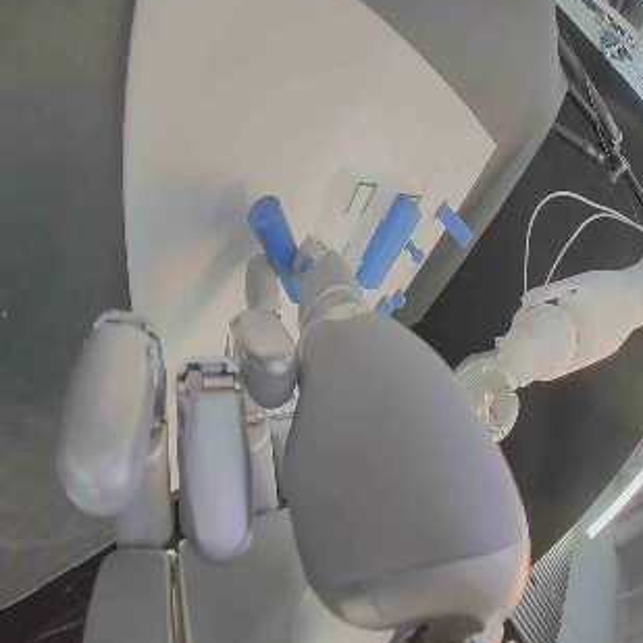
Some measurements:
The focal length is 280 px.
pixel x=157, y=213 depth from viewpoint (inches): 3.6
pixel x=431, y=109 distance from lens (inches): 6.4
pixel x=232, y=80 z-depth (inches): 3.2
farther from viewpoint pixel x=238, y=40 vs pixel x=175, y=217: pixel x=175, y=217
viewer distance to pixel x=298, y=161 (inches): 4.9
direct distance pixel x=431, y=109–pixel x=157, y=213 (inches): 6.8
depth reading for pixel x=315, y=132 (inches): 4.7
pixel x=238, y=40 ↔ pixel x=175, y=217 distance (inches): 2.2
